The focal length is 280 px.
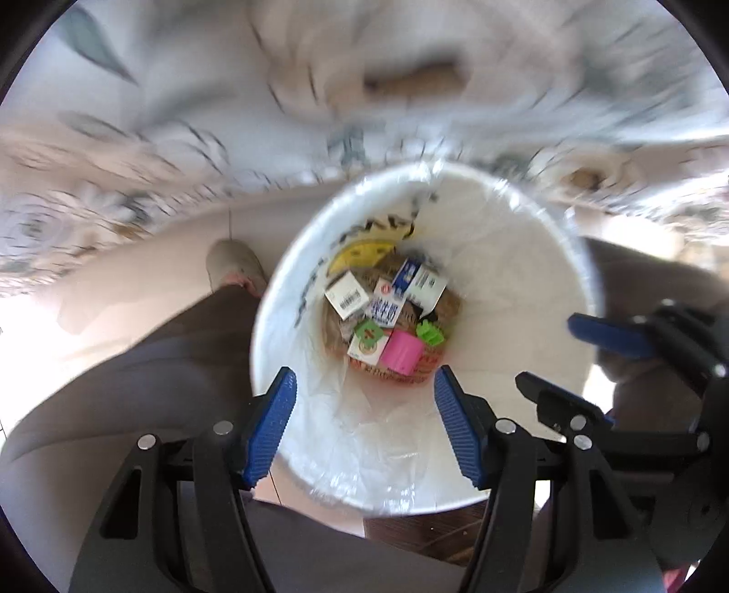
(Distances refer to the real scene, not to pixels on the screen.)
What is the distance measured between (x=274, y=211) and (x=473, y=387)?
38.6 cm

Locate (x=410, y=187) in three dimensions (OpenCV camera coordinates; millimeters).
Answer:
(26, -71, 160)

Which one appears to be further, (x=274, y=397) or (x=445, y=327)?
(x=445, y=327)

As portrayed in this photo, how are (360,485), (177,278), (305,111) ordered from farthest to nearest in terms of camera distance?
(177,278), (360,485), (305,111)

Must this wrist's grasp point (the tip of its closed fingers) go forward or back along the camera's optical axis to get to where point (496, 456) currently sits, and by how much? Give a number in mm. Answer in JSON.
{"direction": "back", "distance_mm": 64}

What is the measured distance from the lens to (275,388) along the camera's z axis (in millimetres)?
100

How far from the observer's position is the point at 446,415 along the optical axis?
0.325 ft

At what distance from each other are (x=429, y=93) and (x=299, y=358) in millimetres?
238

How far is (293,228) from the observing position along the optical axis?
16.60 inches

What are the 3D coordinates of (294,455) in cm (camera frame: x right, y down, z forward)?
(-4.9, 10.1, 16.1)

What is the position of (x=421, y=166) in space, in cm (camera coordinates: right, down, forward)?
(3.2, -8.0, 14.7)

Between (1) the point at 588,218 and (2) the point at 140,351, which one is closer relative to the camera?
(2) the point at 140,351

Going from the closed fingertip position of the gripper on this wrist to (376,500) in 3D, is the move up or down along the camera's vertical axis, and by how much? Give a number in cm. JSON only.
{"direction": "down", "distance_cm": 10.7}

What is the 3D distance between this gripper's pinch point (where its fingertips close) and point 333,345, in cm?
26.4

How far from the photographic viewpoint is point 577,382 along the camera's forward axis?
175 millimetres

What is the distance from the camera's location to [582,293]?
16.2 centimetres

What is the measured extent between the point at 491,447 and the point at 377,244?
0.22m

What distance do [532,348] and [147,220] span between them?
1.100 feet

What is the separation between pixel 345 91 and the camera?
0.06 m

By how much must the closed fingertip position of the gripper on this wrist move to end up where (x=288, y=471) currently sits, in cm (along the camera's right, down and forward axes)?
(-5.1, 7.3, 2.0)

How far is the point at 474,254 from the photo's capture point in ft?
0.81

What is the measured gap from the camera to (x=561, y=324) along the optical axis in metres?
0.19

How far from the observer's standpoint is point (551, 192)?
0.16 m

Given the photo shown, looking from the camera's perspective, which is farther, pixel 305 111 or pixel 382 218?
pixel 382 218

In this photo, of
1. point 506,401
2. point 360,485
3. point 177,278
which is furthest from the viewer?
point 177,278

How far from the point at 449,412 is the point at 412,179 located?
4.92 inches

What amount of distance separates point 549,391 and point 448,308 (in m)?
0.30
